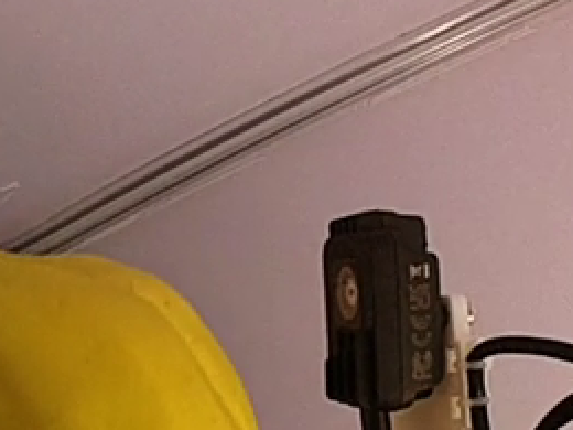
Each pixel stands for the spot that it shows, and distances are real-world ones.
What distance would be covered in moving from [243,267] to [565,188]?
0.326 metres

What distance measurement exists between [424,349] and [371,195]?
54.4 centimetres

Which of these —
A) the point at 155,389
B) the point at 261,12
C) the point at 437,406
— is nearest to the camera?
the point at 155,389

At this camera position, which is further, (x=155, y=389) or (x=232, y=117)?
(x=232, y=117)

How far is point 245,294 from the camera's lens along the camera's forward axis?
2.398ft

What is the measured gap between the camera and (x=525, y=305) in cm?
65.8

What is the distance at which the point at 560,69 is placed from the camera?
725 mm

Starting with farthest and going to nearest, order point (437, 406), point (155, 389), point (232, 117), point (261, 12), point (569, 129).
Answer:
point (232, 117) → point (569, 129) → point (261, 12) → point (437, 406) → point (155, 389)

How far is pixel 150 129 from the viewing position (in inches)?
28.35

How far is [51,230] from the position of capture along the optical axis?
784 millimetres

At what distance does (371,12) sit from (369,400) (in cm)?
56.4

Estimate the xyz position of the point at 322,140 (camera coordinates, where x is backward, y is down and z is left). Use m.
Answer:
(-0.766, -0.077, -0.038)

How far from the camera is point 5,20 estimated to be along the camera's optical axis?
51.6 centimetres

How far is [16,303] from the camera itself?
0.083m

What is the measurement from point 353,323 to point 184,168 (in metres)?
0.588

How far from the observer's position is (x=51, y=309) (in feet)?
0.273

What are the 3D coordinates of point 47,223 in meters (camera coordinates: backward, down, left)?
(-0.785, 0.007, 0.261)

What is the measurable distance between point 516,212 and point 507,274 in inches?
2.38

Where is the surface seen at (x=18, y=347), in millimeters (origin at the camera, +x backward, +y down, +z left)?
(-79, 15, 30)

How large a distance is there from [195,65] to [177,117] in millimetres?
76

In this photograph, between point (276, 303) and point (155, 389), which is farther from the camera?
point (276, 303)

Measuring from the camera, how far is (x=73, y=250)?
2.611 ft

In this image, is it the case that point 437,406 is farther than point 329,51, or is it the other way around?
point 329,51
